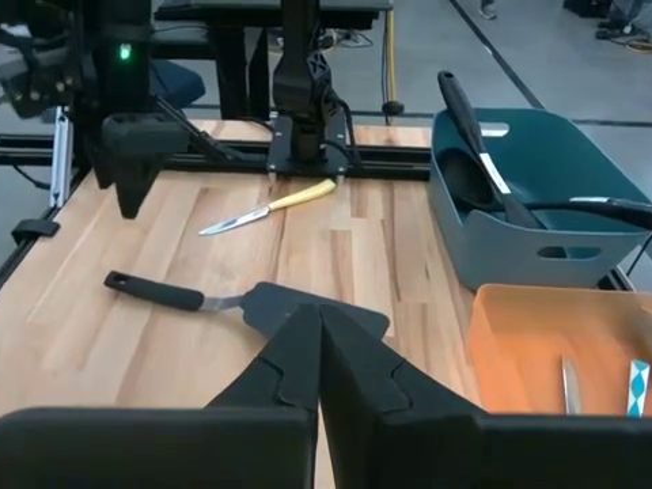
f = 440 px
Q1. Measure the straight-line distance from the yellow-handled knife at pixel <299, 197> to pixel <412, 242>.
A1. Roughly 17.4 cm

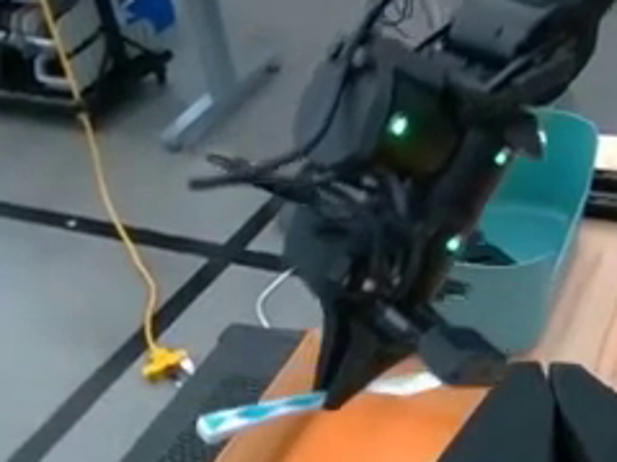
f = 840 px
Q2. Measure the straight-line distance from pixel <81, 398> to pixel <349, 50>.
A2. Roughly 178.0 cm

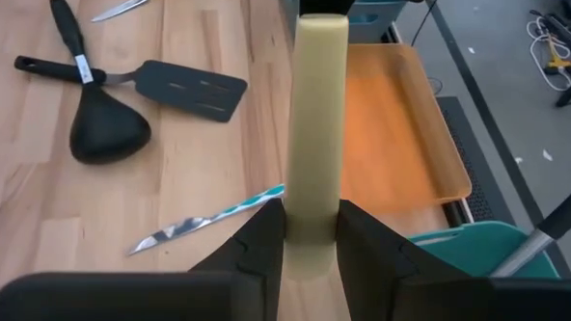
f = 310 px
Q3. Measure the straight-line distance from the pale yellow handle at pixel <314, 138> to pixel <352, 46>.
A3. Roughly 42.8 cm

